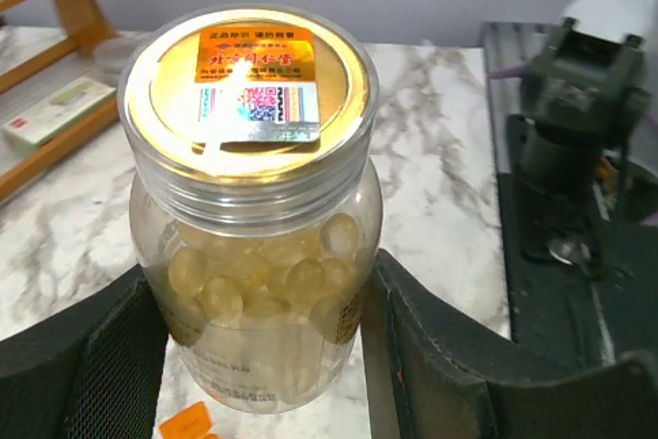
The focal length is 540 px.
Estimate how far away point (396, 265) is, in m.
0.130
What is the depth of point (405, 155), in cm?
53.9
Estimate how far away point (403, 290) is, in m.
0.109
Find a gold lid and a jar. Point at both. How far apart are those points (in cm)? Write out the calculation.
Gold lid: at (159, 89), depth ≈ 7.7 cm
Jar: at (248, 102), depth ≈ 7.5 cm
Difference in the image plane ≈ 1.3 cm
Depth difference = 7.7 − 7.5 = 0.2 cm
Distance = √(difference in the image plane² + depth difference²) = √(1.3² + 0.2²) = 1.3 cm
